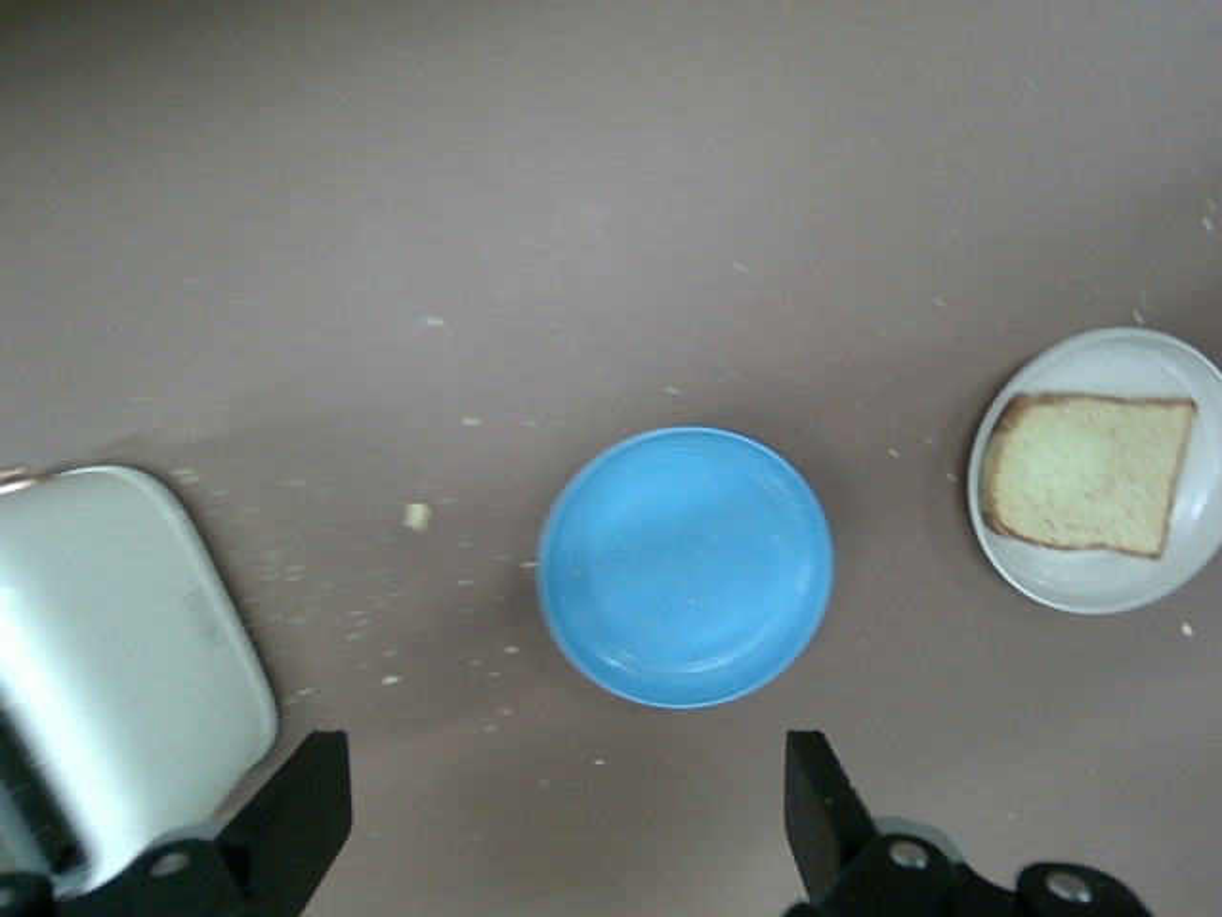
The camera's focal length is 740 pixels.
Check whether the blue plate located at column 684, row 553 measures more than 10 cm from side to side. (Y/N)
Y
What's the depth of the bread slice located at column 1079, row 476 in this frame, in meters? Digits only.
0.512
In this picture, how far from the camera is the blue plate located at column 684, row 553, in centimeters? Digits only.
51.7
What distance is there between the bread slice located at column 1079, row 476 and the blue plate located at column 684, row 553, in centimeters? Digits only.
28.1
